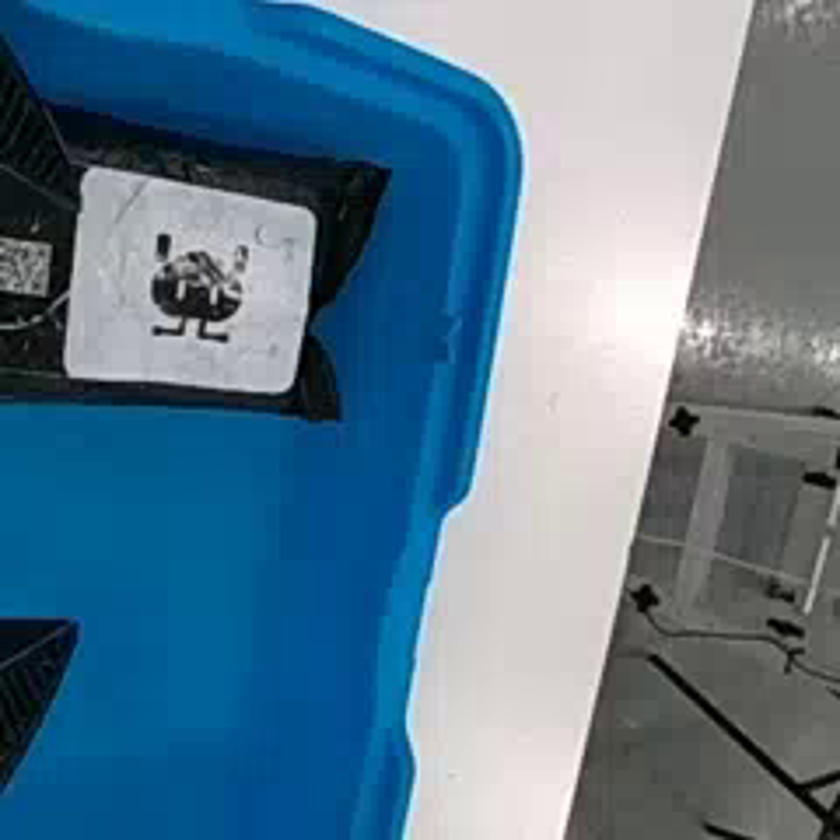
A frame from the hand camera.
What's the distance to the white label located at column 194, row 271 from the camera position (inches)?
8.4 inches
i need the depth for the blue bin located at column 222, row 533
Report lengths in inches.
10.7 inches
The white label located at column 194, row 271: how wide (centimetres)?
6.6 centimetres
